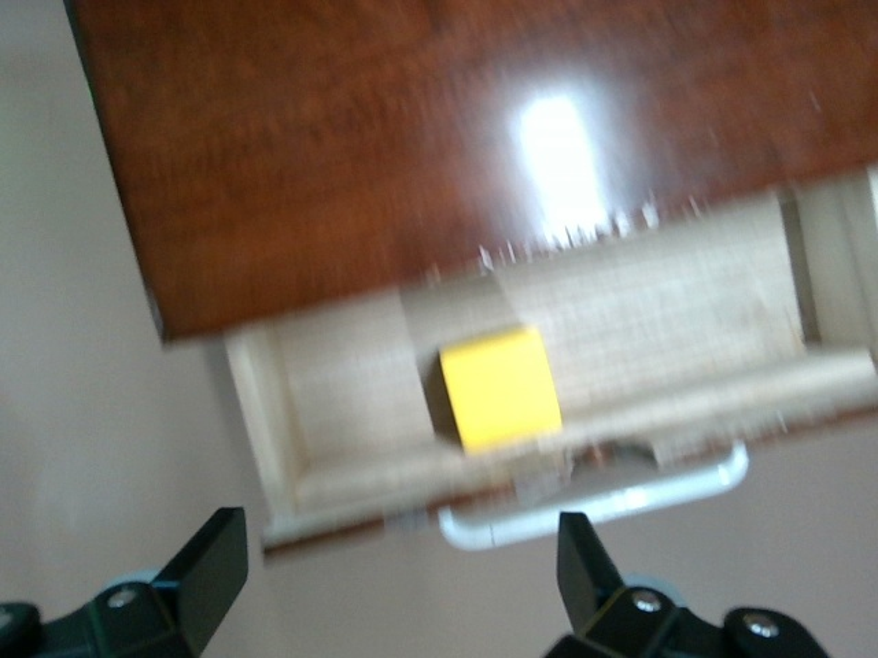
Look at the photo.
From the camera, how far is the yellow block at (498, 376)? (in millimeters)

Looks like 251 millimeters.

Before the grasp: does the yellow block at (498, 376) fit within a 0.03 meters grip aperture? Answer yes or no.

No.

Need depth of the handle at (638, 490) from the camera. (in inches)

Depth: 10.9 inches.

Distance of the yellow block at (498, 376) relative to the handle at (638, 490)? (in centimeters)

approx 10.2 centimeters

